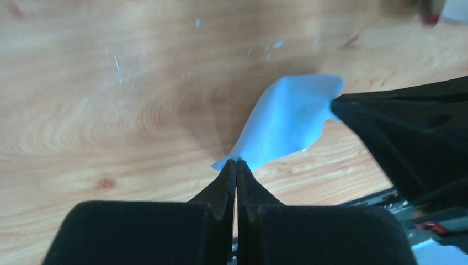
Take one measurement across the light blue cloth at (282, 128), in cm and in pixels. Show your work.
Physical size ≈ 5.0 cm
Edges: (256, 104), (303, 148)
Size in pixels = sqrt((303 - 256)^2 + (148 - 104)^2) = 64 px
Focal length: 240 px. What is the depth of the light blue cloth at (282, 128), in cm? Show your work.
Distance = focal length * physical size / size in pixels = 240 * 5.0 / 64 = 18.8 cm
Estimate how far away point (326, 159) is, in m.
0.277
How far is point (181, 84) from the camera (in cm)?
19.9
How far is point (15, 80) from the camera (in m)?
0.167
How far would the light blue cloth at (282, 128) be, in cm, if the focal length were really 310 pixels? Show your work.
Distance = focal length * physical size / size in pixels = 310 * 5.0 / 64 = 24.2 cm
